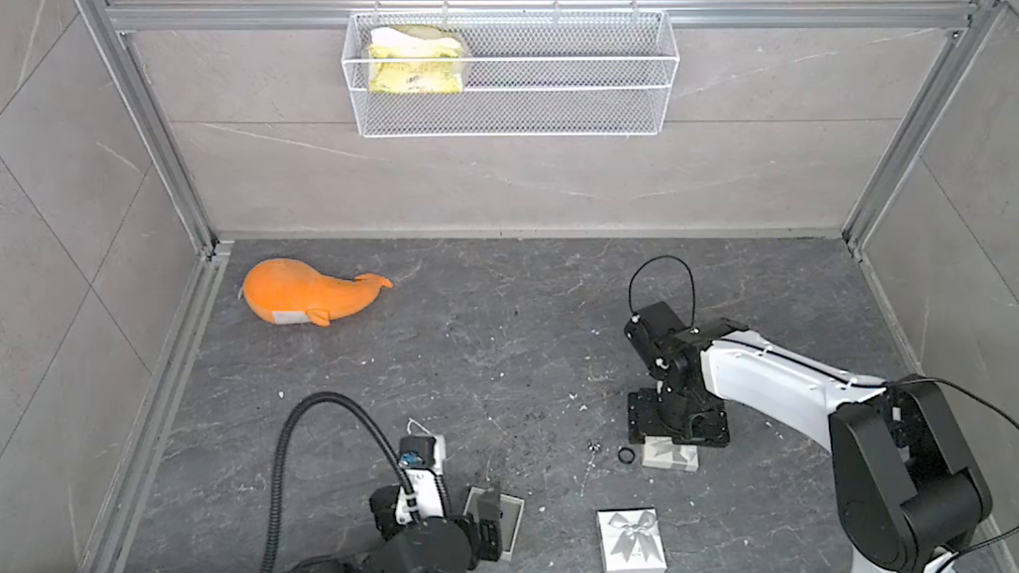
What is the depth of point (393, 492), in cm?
74.2
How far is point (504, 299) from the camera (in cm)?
113.4
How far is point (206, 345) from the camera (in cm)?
108.6
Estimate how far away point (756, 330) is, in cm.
109.8
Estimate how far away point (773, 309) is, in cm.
113.3
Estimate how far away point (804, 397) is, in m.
0.57
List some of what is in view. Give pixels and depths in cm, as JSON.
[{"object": "orange plush whale", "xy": [289, 292], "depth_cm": 105.6}]
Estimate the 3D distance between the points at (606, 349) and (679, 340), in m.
0.36
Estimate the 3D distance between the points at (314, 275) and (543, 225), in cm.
42.5
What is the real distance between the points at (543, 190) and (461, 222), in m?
0.16
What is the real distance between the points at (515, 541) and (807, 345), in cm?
56.5
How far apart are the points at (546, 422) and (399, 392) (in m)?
0.23
